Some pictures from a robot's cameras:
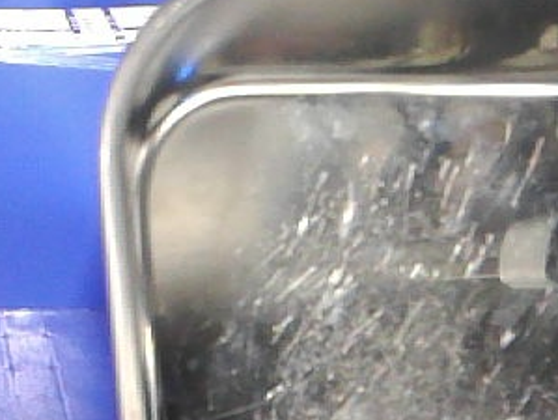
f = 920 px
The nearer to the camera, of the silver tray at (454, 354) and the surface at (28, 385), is the silver tray at (454, 354).
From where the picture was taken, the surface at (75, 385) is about 52 centimetres away.
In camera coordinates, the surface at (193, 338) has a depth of 17 centimetres.
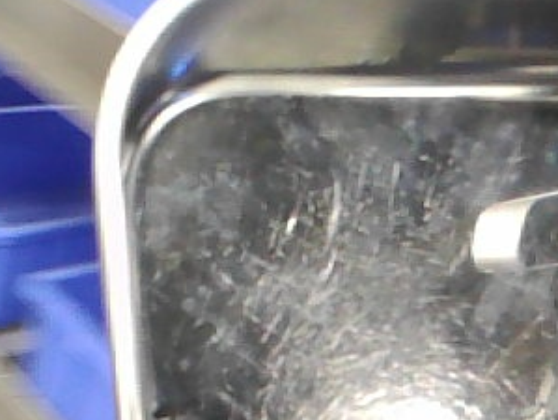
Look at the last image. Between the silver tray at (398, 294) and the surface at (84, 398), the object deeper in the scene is the surface at (84, 398).
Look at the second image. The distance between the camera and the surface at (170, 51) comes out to 15 centimetres.
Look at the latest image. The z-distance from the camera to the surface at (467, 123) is 20 centimetres.
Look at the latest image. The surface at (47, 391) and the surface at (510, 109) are 89 centimetres apart.
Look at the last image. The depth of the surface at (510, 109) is 20 centimetres.
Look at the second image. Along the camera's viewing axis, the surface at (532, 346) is 20 centimetres out.
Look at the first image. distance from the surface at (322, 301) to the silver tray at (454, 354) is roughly 3 centimetres
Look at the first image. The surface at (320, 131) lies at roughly 17 centimetres from the camera.
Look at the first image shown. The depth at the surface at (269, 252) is 17 centimetres.
